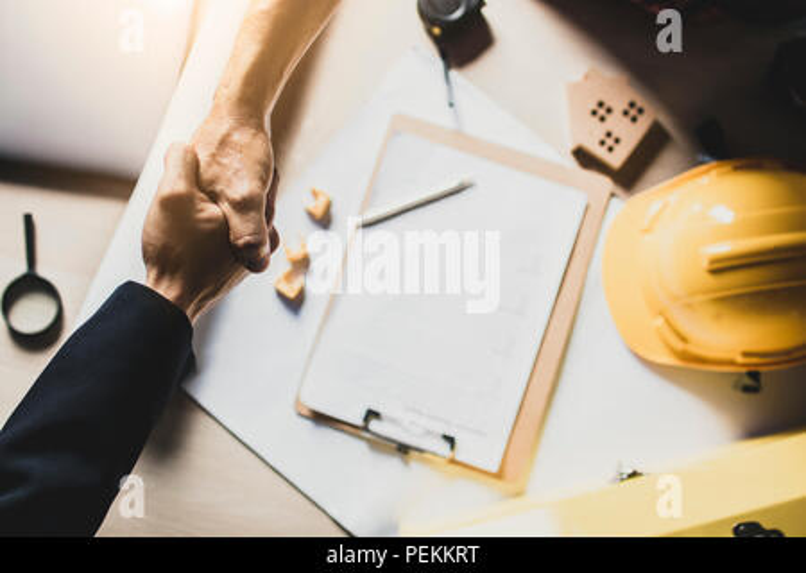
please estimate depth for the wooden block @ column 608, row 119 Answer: 937 mm
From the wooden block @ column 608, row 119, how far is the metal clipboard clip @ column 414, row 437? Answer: 377 mm
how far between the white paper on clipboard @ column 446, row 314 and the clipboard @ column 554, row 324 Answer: 109 mm
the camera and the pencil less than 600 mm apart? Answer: no
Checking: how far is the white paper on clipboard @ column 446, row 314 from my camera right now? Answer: 918 mm
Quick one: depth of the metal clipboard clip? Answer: 901 mm
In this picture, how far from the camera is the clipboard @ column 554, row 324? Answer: 921 mm
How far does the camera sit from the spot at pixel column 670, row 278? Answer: 838 mm
